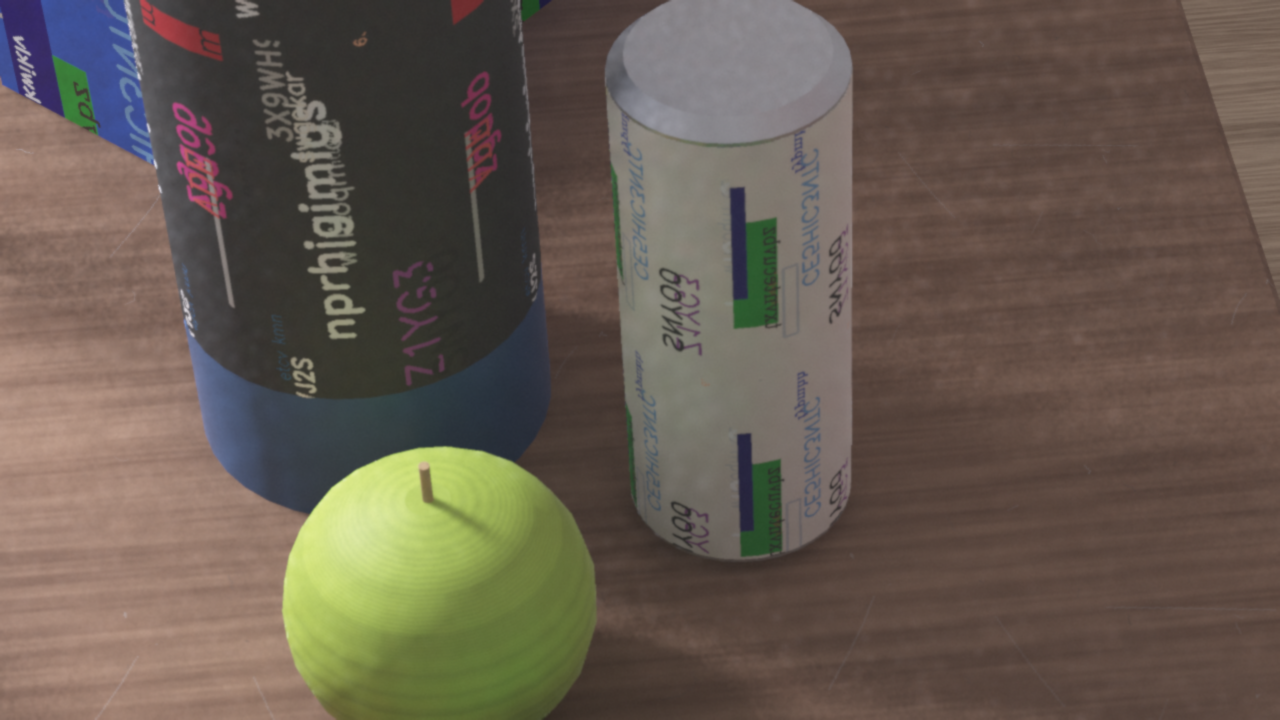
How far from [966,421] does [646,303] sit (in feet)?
0.382

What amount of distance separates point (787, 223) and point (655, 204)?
29 mm

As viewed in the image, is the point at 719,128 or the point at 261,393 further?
the point at 261,393

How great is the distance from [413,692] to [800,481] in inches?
4.44

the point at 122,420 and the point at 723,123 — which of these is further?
the point at 122,420

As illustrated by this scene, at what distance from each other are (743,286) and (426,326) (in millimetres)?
84

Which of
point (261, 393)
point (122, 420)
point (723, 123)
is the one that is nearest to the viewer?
point (723, 123)

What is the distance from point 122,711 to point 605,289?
178mm

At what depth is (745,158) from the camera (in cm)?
67.2

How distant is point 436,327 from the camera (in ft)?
2.432

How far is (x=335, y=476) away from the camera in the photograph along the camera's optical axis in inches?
30.19

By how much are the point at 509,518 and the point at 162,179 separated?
0.395 feet

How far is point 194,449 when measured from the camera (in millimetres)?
796

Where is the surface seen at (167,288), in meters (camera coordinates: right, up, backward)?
(-0.124, 0.019, -0.842)

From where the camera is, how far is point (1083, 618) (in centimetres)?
74.2

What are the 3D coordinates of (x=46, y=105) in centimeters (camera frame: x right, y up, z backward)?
(-16.6, 7.1, -89.9)

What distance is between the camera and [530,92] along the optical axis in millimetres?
897

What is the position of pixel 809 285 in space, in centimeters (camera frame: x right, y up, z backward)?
(3.7, 1.6, -70.3)

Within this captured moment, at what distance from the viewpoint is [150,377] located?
2.679 ft

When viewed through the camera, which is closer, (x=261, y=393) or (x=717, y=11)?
(x=717, y=11)

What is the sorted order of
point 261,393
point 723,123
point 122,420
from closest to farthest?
point 723,123, point 261,393, point 122,420

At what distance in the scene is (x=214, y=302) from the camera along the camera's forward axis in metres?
0.744

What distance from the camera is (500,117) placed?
0.723m
